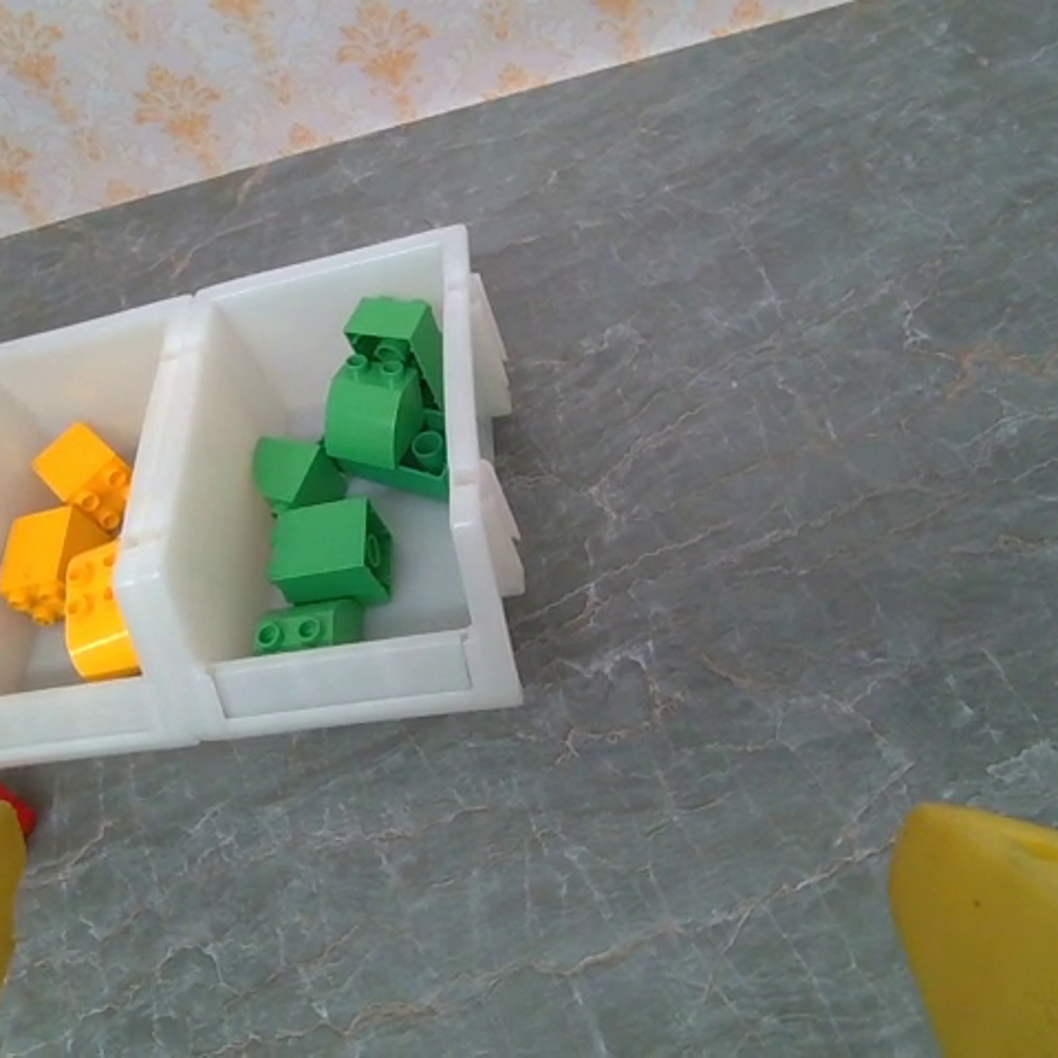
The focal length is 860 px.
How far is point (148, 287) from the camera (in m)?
0.521
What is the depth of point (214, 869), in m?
0.314
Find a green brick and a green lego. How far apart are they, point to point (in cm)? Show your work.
Green brick: pixel (294, 472), depth ≈ 35.6 cm
Green lego: pixel (331, 549), depth ≈ 32.7 cm
Gap across the image ≈ 3.7 cm
Depth gap = 35.6 - 32.7 = 2.9 cm
Total distance = √(gap across the image² + depth gap²) = √(3.7² + 2.9²) = 4.7 cm
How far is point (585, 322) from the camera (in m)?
0.401
